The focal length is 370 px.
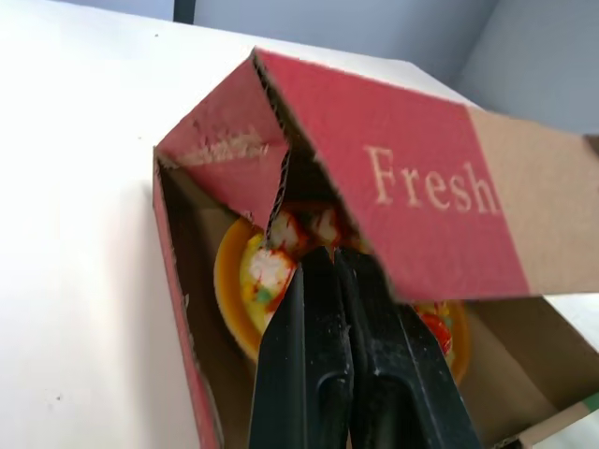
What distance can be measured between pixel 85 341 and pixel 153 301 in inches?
1.55

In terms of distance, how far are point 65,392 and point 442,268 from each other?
0.567 feet

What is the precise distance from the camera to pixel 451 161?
0.094m

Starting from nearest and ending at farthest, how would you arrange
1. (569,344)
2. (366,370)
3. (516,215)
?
(366,370) → (516,215) → (569,344)

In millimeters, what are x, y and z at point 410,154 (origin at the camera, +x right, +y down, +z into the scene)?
(25, -17, 87)

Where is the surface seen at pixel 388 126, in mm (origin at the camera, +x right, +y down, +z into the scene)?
(21, -24, 88)

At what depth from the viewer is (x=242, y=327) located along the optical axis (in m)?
0.202

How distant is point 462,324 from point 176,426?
7.24 inches

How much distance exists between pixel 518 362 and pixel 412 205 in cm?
24.5

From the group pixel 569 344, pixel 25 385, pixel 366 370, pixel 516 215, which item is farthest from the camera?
pixel 569 344

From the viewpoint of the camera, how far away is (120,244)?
0.233 meters

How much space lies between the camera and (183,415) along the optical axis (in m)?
0.168

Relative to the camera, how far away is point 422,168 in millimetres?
87

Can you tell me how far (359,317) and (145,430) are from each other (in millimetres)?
142

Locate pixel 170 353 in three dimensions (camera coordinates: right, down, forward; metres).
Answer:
(-0.068, 0.066, 0.190)

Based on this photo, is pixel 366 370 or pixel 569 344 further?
pixel 569 344

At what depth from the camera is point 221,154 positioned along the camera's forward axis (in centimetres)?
16.7

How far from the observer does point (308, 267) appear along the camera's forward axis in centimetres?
7.7

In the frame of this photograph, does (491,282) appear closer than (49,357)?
Yes

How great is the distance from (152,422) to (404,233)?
0.496 feet

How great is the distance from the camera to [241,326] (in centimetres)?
20.2

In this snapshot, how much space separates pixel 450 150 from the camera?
0.317 ft

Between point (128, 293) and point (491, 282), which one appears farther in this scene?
point (128, 293)
